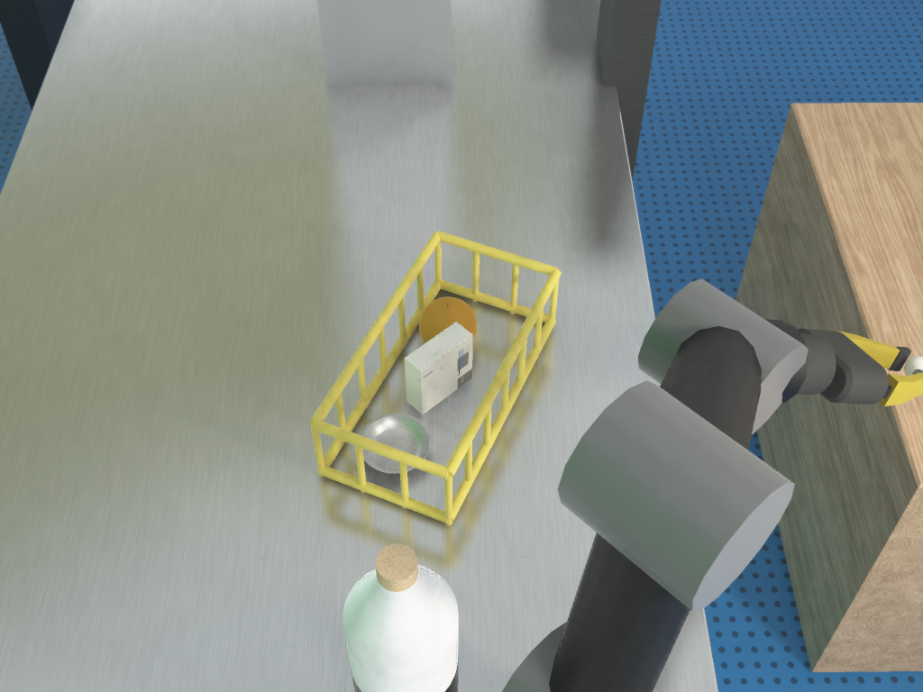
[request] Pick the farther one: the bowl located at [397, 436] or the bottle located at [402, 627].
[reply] bowl
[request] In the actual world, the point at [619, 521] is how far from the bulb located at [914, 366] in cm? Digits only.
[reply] 59.7
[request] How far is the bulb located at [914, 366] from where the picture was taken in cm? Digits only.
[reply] 116.6
